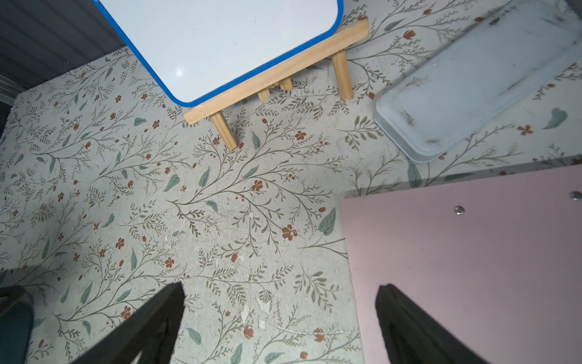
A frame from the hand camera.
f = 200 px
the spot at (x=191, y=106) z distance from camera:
25.1 cm
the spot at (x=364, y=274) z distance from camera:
21.1 cm
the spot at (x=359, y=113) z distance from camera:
27.8 cm
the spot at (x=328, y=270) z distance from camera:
23.4 cm
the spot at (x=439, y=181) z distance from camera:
22.9 cm
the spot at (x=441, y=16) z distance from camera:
28.5 cm
